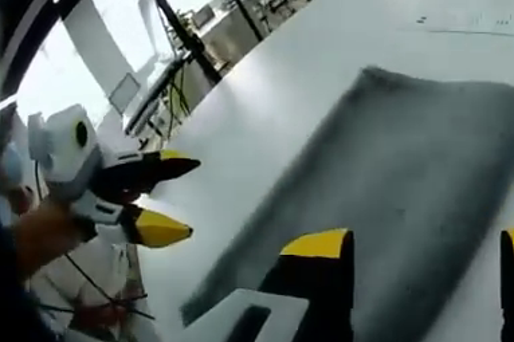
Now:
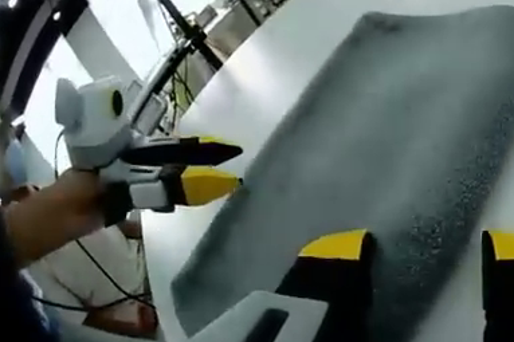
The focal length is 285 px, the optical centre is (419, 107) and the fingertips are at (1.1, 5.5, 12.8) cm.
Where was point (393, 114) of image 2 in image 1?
[390, 184]
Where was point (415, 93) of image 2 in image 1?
[410, 164]
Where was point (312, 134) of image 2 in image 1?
[313, 192]
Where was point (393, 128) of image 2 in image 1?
[386, 198]
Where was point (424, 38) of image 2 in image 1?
[422, 103]
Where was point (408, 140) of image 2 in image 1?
[399, 213]
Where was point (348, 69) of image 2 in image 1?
[347, 127]
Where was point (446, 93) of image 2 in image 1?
[439, 169]
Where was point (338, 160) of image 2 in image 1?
[336, 217]
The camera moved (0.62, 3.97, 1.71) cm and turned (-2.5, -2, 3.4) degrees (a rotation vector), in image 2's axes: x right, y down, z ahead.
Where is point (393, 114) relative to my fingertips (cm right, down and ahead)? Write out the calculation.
Same point in image 1: (390, 184)
Lens distortion: small
Corrected for the turn = (390, 184) rotated by (2.5, 2, -3.4) degrees = (404, 172)
Parallax in y = 172 - 114 = 58 px
Pixels from centre = 172 - 107 = 65 px
Depth = (focal length × move down - pixels from centre × move ahead) / parallax = (285 × 3.97 - 65 × 1.71) / 58 = (1131.45 - 111.15) / 58 = 1020.3 / 58 = 17.6 cm
Right of the camera = (x - centre x) × depth / focal length = (393 - 419) × 17.6 / 285 = -1.6 cm
Down from the camera = (y - centre y) × depth / focal length = (114 - 107) × 17.6 / 285 = 0.4 cm
From the fingertips = (right, down, depth) - fingertips = (-1.6, 0.4, 17.6) - (1.1, 5.5, 12.8) = (-2.7, -5.1, 4.8) cm
If I closed now, would that point be between the fingertips? no
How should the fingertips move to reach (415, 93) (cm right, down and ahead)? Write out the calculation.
Same point in image 1: (410, 164)
Lens distortion: small
Corrected for the turn = (410, 164) rotated by (2.5, 2, -3.4) degrees = (423, 151)
Parallax in y = 151 - 93 = 58 px
Pixels from centre = 151 - 107 = 44 px
Depth = (focal length × move down - pixels from centre × move ahead) / parallax = (285 × 3.97 - 44 × 1.71) / 58 = (1131.45 - 75.24) / 58 = 1056.21 / 58 = 18.2 cm
Right of the camera = (x - centre x) × depth / focal length = (415 - 419) × 18.2 / 285 = -0.3 cm
Down from the camera = (y - centre y) × depth / focal length = (93 - 107) × 18.2 / 285 = -0.9 cm
From the fingertips = (right, down, depth) - fingertips = (-0.3, -0.9, 18.2) - (1.1, 5.5, 12.8) = (-1.4, -6.4, 5.4) cm
If I closed now, would that point be between the fingertips? no
